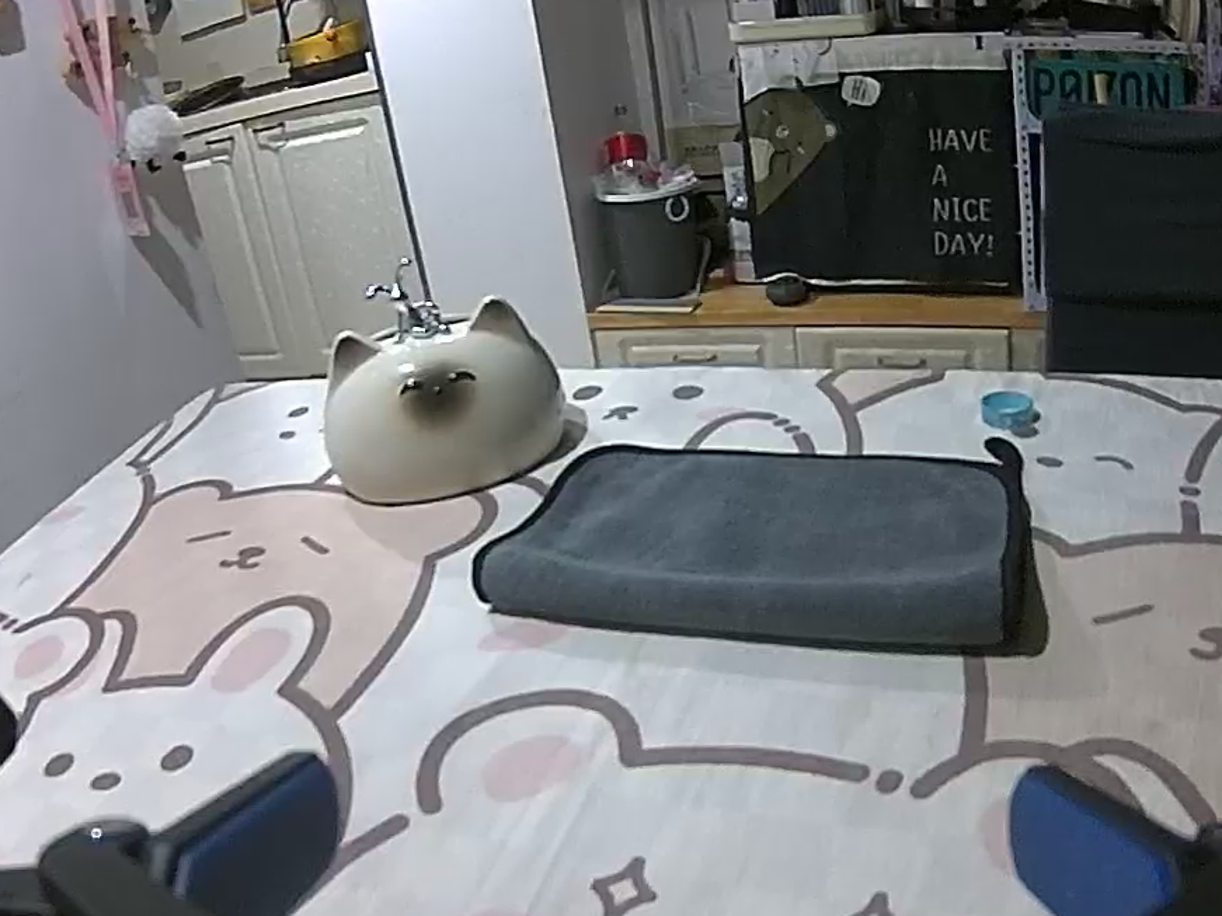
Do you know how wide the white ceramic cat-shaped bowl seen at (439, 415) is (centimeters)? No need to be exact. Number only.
11
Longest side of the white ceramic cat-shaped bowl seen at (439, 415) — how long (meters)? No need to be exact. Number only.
0.17
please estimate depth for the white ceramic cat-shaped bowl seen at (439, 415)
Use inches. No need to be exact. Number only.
28
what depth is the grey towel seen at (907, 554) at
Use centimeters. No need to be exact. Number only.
57
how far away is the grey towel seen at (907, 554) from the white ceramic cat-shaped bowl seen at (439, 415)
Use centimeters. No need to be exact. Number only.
33
